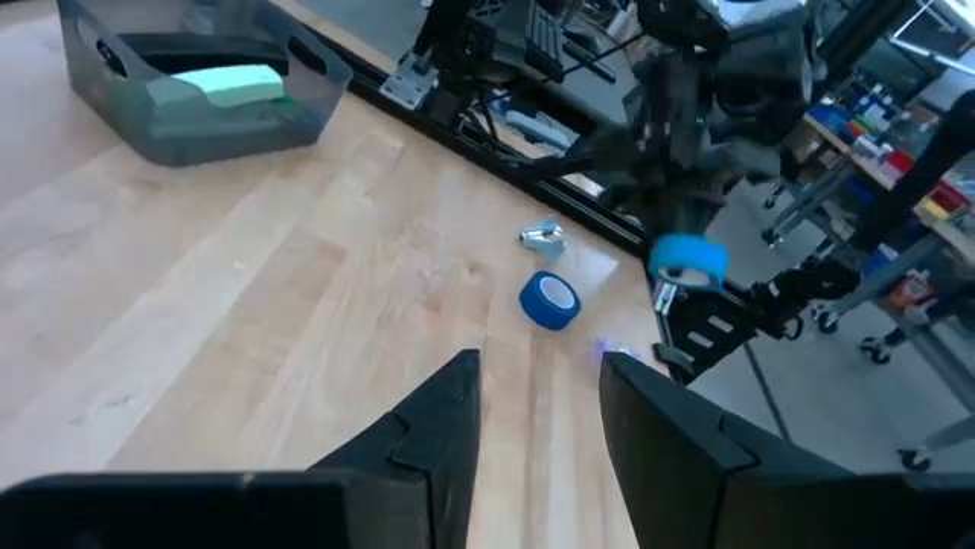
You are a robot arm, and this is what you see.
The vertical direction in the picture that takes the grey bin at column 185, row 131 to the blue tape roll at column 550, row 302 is down.
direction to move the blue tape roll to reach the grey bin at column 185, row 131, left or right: left
